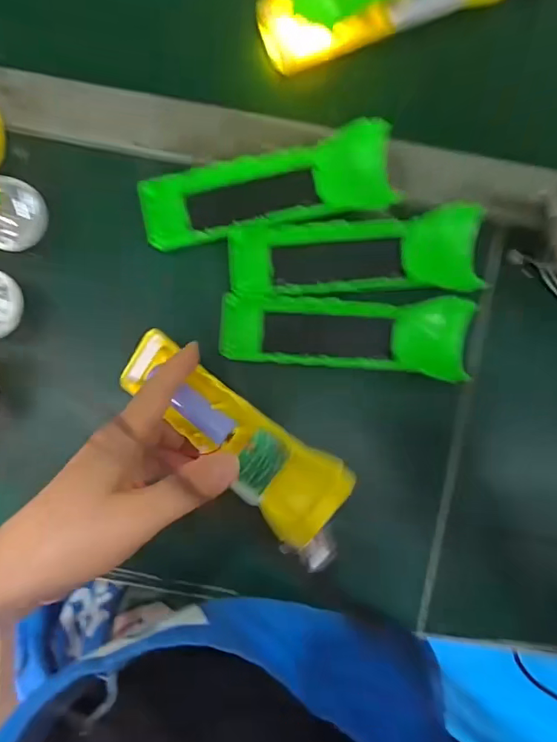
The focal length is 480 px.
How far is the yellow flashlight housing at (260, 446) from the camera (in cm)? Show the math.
Edge pixels: (134, 349), (334, 544)
True size ≈ 17.6 cm
Size in the image = √((334 - 134)² + (544 - 349)²) = 279 px
Distance from the camera = focal length × true size / size in the image = 480 × 17.6 / 279 = 30.3 cm
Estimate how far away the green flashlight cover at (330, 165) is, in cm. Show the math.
Edge pixels: (140, 209), (388, 162)
True size ≈ 16.7 cm
Size in the image = √((388 - 140)² + (209 - 162)²) = 252 px
Distance from the camera = focal length × true size / size in the image = 480 × 16.7 / 252 = 31.8 cm
